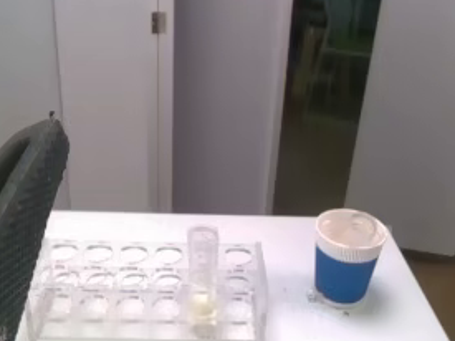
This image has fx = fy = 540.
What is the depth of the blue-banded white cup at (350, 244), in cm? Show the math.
Real size ~ 10.2 cm
Endpoints: (349, 304), (352, 211)
Size in the image = sqrt((352 - 349)**2 + (304 - 211)**2) = 93 px
Depth = focal length * real size / size in the image = 540 * 10.2 / 93 = 59.2 cm
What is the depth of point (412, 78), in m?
1.57
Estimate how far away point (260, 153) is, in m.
1.35
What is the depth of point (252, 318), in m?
0.57
